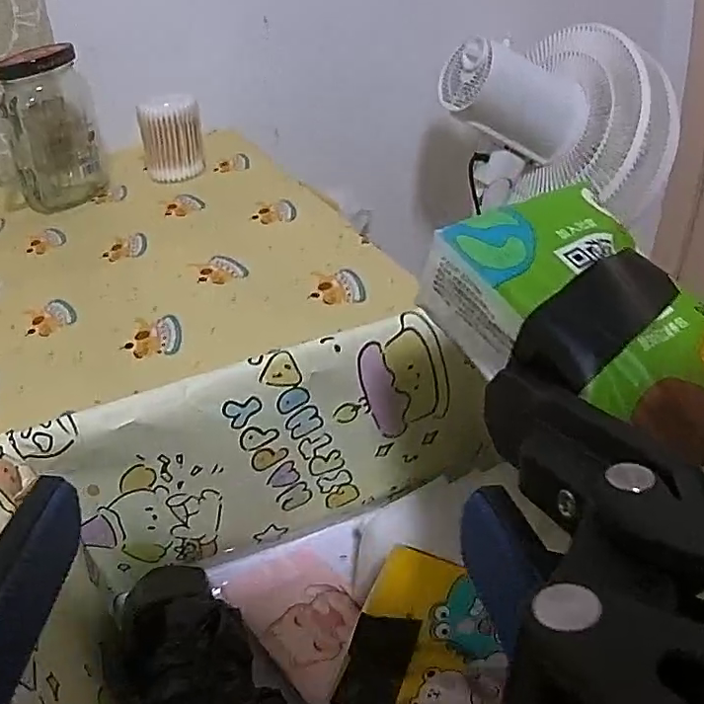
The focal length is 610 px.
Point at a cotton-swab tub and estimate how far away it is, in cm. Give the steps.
Location: (172, 139)
Edge pixels: (142, 144), (203, 133)
Apparent size = √((203 - 142)² + (144 - 133)²) = 62 px
Physical size ≈ 5.5 cm
Distance from the camera = focal length · physical size / apparent size = 610 · 5.5 / 62 = 54.1 cm
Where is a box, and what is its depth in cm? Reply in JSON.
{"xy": [261, 426], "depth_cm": 18.2}
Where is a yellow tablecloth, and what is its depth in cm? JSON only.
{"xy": [24, 347], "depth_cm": 36.0}
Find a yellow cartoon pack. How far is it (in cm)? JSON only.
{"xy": [448, 643], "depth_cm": 14.2}
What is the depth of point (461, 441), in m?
0.219
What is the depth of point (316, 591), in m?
0.200
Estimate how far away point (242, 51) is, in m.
0.616
